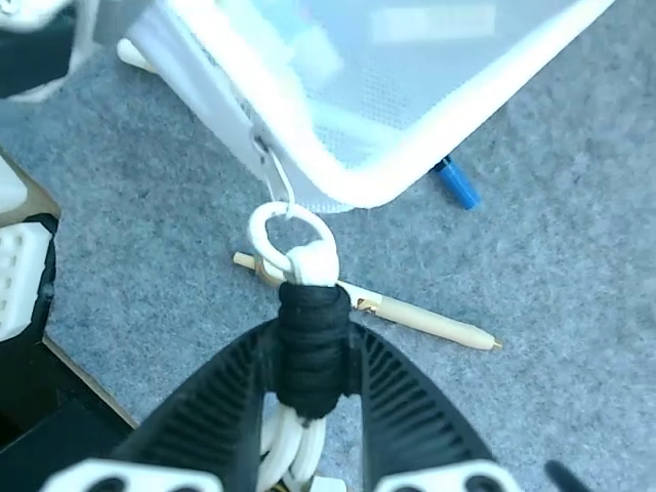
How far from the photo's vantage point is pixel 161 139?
9.00 inches

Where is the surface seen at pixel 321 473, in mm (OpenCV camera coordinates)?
(-10, 119, 243)

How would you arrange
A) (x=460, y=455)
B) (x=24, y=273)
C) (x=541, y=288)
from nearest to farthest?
(x=460, y=455) < (x=24, y=273) < (x=541, y=288)

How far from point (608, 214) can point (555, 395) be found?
0.10 meters

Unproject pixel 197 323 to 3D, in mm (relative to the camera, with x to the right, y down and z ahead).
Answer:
(-73, 39, 236)

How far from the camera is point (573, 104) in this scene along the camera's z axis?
237 millimetres

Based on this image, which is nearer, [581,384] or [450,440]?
[450,440]

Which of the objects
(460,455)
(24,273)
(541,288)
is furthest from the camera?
(541,288)

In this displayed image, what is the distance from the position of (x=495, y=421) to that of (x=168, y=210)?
20.3 centimetres

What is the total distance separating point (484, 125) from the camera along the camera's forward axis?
0.24m

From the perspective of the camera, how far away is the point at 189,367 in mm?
238

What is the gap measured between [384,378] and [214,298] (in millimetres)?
153

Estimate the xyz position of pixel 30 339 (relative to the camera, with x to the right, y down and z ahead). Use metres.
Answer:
(-0.153, 0.046, 0.229)

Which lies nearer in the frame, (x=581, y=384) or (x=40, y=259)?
(x=40, y=259)

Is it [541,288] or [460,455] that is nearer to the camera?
[460,455]

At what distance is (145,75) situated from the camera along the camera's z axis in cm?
22.6

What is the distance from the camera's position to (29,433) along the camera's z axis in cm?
19.5

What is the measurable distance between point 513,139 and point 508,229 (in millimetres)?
46

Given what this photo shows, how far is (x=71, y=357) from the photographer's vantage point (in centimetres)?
23.4

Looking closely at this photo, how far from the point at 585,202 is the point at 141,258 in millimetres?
229

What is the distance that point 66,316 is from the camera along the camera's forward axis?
233 mm

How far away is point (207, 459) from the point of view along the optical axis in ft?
0.26

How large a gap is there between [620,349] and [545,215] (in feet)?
0.27
